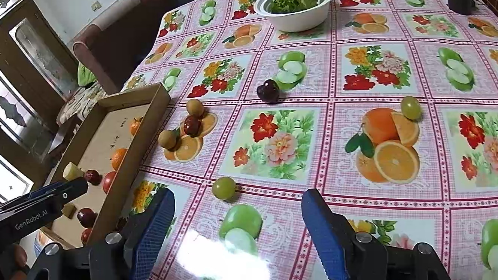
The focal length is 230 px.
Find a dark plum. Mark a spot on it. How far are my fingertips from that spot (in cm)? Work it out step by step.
Where the fingertips would meet: at (238, 194), depth ≈ 12.9 cm
Dark plum: at (267, 92), depth ≈ 27.9 cm
Ahead = object depth - fingertip depth = 27.9 - 12.9 = 15.0 cm
Right of the fingertips ≈ 3.6 cm
Down from the fingertips ≈ -8.5 cm
Distance = sqrt(ahead^2 + right^2 + down^2) = sqrt(15.0^2 + 3.6^2 + (-8.5)^2) = 17.6 cm
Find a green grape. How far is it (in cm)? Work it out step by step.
Location: (224, 187)
Edges: (216, 180), (233, 197)
Size in the image = sqrt((233 - 216)^2 + (197 - 180)^2) = 24 px
Physical size ≈ 2.4 cm
Distance from the camera = focal length * physical size / size in the image = 230 * 2.4 / 24 = 23.0 cm
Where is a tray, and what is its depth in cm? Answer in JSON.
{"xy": [141, 128], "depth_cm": 31.7}
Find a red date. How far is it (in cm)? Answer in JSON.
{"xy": [192, 125], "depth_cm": 30.7}
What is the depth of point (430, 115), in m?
0.182
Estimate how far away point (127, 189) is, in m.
0.284
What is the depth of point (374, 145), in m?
0.196
